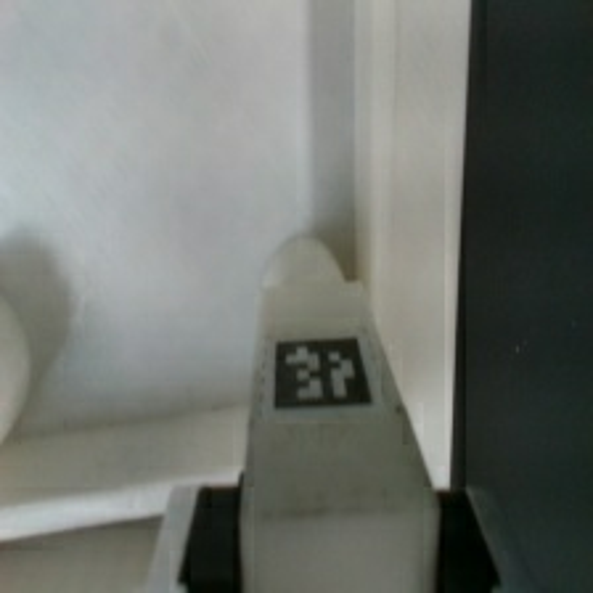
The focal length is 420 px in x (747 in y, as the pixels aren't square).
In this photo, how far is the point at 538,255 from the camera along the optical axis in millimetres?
162

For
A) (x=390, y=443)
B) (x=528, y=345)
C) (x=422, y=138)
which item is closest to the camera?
(x=390, y=443)

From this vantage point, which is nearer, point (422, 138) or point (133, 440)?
point (422, 138)

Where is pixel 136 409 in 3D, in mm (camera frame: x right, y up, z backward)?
(-61, -25, -156)

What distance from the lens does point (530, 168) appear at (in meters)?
0.155

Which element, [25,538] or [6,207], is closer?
[6,207]

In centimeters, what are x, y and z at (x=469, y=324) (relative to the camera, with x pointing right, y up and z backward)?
(6.6, -0.7, -16.4)

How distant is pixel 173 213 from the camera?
0.144m

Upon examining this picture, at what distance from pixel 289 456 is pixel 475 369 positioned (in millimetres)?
122

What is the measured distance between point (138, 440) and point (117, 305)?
28 mm

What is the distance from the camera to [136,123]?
13.8 cm

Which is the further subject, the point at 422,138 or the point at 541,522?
the point at 541,522

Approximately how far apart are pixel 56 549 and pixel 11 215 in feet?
0.235

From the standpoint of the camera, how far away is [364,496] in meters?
0.064

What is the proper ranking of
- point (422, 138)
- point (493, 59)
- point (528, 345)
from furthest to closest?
1. point (528, 345)
2. point (493, 59)
3. point (422, 138)

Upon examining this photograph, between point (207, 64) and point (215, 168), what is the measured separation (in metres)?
0.019

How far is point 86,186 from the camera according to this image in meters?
0.140

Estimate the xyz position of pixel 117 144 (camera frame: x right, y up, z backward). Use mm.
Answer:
(-60, 27, -139)

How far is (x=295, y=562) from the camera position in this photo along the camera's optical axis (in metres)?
0.064

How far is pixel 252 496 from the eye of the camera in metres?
0.065

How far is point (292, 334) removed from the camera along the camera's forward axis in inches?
3.74

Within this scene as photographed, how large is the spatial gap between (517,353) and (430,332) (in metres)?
0.059

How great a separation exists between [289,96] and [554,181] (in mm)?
101
